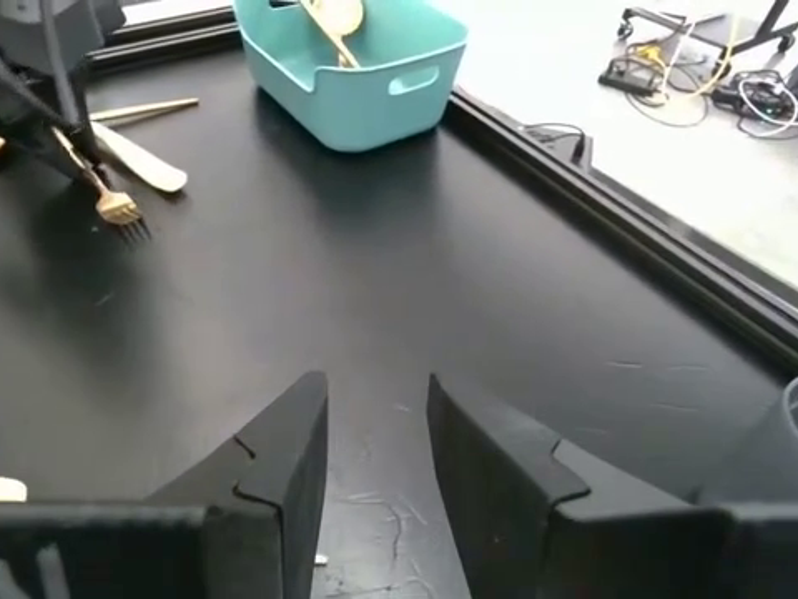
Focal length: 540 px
(1) Is the statement 'the gold fork at (117, 207) is to the right of the gripper, as the camera sees it' false or true?
a: true b: false
Solution: b
(2) From the middle of the image, which direction, right or left, should a sideways sweep go so that it meets the gold fork at (117, 207) on its way to the border?
a: left b: right
Solution: a
